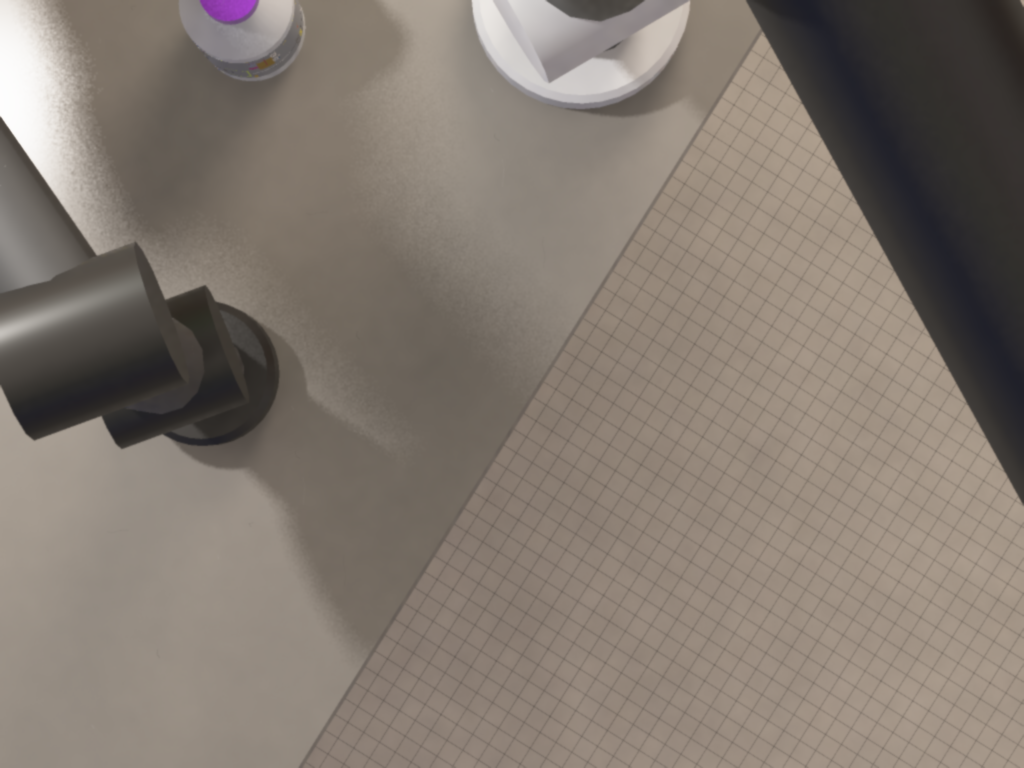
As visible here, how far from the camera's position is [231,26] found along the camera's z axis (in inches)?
54.99

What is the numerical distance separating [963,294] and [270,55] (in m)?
0.705

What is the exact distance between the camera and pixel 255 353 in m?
1.469

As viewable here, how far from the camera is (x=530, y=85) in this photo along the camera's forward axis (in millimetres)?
1473

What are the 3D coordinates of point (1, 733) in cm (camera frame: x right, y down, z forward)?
(-28.1, 19.2, 150.2)

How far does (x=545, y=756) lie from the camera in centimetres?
219.9

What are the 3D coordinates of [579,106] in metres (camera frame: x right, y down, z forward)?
(0.037, -0.152, 1.490)

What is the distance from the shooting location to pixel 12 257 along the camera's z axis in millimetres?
1074

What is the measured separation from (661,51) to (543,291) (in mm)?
147

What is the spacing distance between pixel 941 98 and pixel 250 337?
29.81 inches

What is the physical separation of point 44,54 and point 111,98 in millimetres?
44

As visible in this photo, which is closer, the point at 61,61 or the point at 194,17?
the point at 194,17

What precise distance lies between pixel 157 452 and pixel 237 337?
0.086 m

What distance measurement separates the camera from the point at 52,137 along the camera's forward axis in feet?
4.941

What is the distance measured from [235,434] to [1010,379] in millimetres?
722

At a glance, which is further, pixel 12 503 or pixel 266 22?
pixel 12 503

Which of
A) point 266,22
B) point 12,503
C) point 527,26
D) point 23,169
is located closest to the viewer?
point 23,169

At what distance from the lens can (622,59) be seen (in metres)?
1.472

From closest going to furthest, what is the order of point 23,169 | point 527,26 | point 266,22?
point 23,169 → point 527,26 → point 266,22

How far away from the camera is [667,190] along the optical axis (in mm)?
2206

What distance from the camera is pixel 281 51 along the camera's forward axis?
1.451 m

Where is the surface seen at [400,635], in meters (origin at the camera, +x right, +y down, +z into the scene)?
(-0.090, 0.203, 2.201)

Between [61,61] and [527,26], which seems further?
[61,61]
